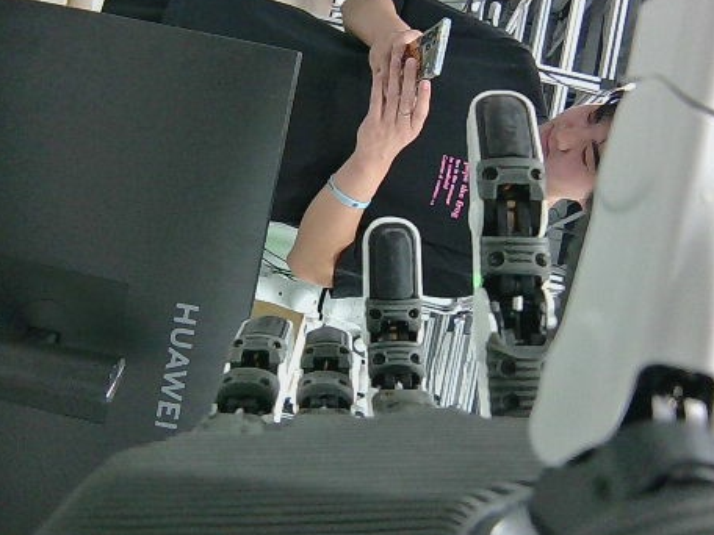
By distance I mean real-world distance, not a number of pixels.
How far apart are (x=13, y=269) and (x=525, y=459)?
58.6cm

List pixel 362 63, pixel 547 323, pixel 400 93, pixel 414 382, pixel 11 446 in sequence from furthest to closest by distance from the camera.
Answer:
pixel 362 63 → pixel 400 93 → pixel 11 446 → pixel 414 382 → pixel 547 323

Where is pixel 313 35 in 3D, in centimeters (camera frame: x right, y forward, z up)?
(-7.0, 116.6, 37.9)

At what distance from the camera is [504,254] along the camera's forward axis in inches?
6.95

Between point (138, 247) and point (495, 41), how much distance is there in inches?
34.54

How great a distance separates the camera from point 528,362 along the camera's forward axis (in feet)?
0.55

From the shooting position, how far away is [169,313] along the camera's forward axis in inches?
22.99

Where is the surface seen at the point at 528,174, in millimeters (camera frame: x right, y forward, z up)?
(44, 187, 24)

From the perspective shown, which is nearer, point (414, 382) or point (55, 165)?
point (414, 382)

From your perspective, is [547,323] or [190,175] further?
[190,175]

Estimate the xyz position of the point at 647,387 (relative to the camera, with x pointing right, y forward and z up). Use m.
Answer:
(0.029, 0.074, -0.012)

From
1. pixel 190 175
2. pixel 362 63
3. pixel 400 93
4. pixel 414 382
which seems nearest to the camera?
pixel 414 382

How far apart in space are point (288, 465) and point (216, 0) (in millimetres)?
1171

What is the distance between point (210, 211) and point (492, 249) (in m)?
0.42

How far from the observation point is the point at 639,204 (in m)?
0.08

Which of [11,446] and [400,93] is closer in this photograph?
[11,446]

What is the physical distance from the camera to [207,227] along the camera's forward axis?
1.888ft

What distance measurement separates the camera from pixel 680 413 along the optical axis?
0.07 metres

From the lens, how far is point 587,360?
0.256ft

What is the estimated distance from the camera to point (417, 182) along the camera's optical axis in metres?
1.15

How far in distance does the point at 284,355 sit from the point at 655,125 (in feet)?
0.44

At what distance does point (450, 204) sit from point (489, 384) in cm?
99.7

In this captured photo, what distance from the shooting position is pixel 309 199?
1.16 metres
